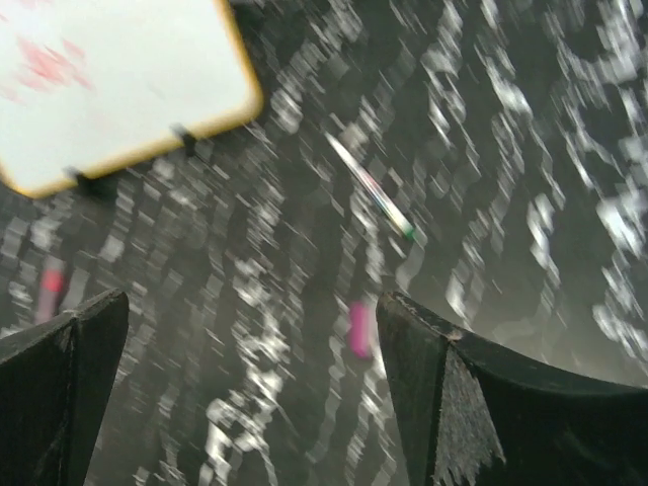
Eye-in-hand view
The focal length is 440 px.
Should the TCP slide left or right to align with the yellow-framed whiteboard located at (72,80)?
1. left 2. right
1. left
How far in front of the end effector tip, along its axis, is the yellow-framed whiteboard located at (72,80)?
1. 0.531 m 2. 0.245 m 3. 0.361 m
3. 0.361 m
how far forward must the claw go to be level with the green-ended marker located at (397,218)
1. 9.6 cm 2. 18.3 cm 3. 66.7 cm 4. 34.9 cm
2. 18.3 cm
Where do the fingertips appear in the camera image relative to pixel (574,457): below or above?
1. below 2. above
2. above
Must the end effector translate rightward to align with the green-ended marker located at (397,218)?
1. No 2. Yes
2. Yes
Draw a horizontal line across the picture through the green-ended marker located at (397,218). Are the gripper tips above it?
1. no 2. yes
1. no
